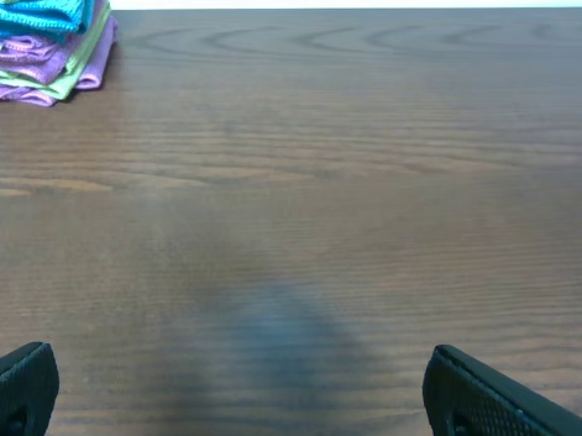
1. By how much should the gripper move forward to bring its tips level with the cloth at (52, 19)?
Approximately 287 mm
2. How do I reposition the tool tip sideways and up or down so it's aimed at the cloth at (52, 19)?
Left: 148 mm and up: 79 mm
